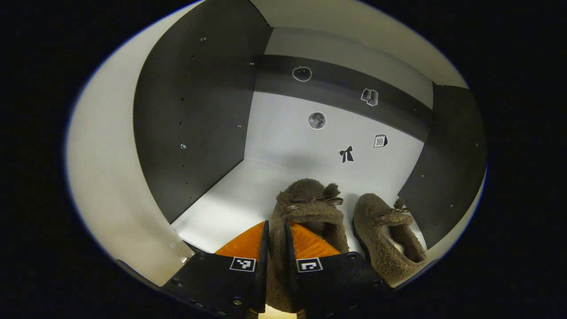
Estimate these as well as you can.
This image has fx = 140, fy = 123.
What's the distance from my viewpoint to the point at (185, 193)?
16.8 cm
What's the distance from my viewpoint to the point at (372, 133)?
28.2 cm
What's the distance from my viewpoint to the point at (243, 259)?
6.3 cm
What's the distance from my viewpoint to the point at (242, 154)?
37.8 cm
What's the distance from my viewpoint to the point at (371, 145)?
29.6 cm
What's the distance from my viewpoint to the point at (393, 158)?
29.1 cm
